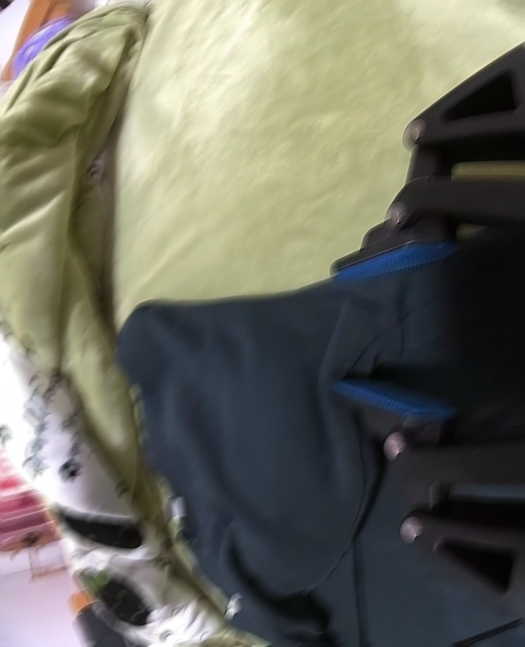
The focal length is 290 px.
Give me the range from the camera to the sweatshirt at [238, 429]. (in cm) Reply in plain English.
Estimated at 15.6 centimetres.
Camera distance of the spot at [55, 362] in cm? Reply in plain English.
Somewhere near 32.5 centimetres.
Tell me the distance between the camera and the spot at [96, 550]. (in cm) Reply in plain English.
Roughly 33.5 centimetres.
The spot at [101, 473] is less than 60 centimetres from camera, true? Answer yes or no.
Yes
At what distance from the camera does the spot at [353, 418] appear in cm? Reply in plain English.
It's roughly 11.6 centimetres from the lens.
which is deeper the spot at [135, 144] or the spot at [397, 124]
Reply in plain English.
I'd go with the spot at [135, 144].
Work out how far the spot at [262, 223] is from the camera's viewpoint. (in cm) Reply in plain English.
Looks like 17.1 centimetres.
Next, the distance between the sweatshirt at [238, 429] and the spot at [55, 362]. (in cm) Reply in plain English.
It comes to 32.4 centimetres.
